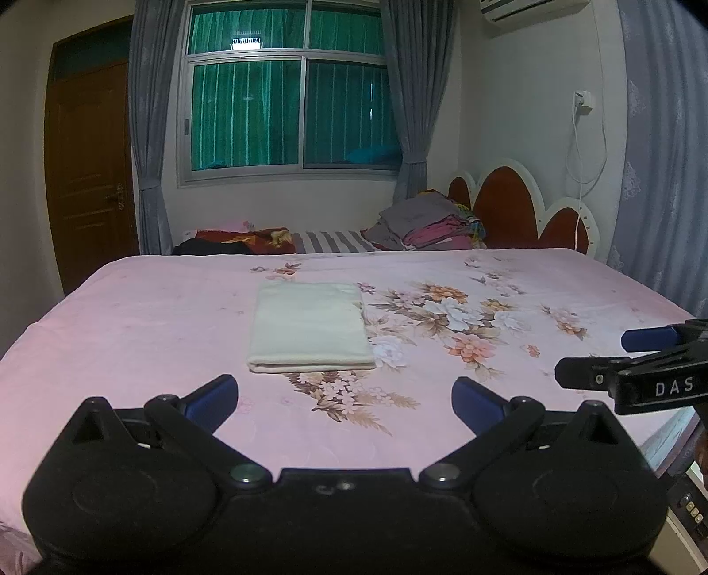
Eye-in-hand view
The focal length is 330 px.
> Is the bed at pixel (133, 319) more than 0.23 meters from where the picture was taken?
Yes.
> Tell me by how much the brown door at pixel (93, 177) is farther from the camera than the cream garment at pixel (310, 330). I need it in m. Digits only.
1.18
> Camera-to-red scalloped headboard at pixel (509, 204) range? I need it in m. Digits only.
1.68
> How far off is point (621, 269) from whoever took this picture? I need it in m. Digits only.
0.97
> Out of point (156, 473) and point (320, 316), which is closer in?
point (156, 473)
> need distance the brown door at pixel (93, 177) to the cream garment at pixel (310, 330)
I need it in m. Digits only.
2.28
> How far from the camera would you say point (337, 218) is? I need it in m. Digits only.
2.30
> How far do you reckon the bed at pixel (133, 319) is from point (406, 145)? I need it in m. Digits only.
2.12
